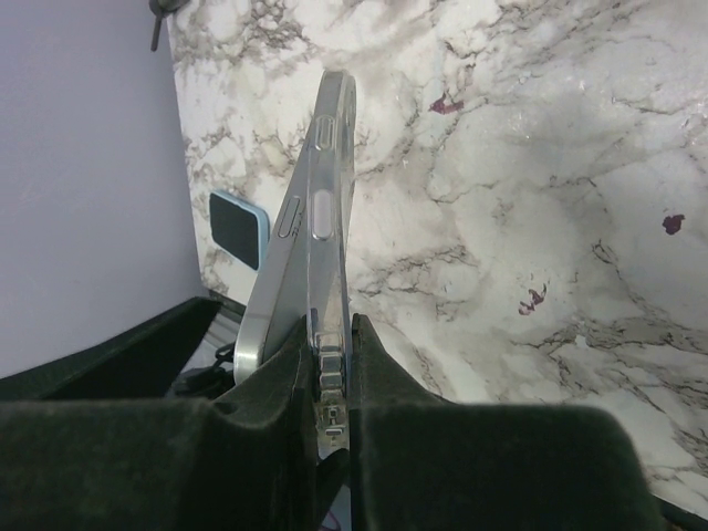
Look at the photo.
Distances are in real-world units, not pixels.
Between the point at (312, 218) and the point at (38, 207), the distance is 0.642 m.
The estimated distance from the point at (593, 330) to the point at (482, 199) is 0.097 m.
Looking through the camera, the point at (478, 304) is about 0.285 m away.
From the viewpoint of this photo, the point at (312, 218) is 0.129 m away.
Measured from the camera, the point at (593, 330) is 0.228 m away.
Looking through the camera, the point at (482, 199) is about 0.267 m away.
Of the two, the point at (465, 391) and the point at (38, 207), the one nearest the camera is the point at (465, 391).
